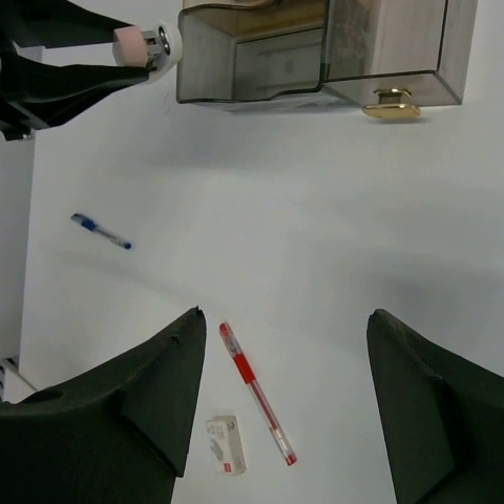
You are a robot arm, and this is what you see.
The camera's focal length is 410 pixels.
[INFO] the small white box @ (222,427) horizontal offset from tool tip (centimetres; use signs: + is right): -7.1
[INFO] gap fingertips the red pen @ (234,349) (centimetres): 28.3
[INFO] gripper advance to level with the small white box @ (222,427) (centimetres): 6.4
